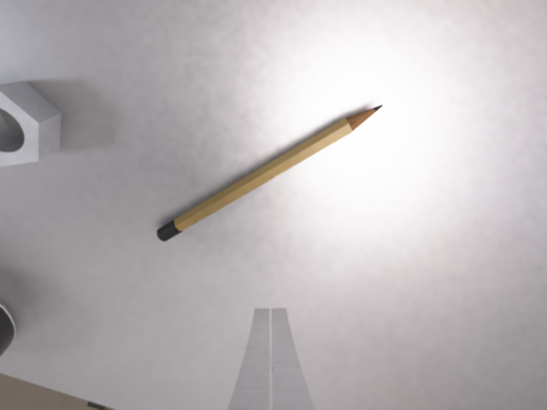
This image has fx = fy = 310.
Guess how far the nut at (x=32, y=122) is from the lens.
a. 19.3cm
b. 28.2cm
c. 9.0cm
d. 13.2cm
d. 13.2cm
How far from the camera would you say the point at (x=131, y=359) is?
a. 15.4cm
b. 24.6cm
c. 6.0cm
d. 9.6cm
b. 24.6cm
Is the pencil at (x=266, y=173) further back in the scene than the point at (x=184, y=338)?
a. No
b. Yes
a. No
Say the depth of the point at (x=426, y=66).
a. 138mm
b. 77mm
a. 138mm
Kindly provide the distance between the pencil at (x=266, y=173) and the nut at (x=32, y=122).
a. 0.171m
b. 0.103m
b. 0.103m
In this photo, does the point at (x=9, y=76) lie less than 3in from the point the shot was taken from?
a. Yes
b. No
b. No
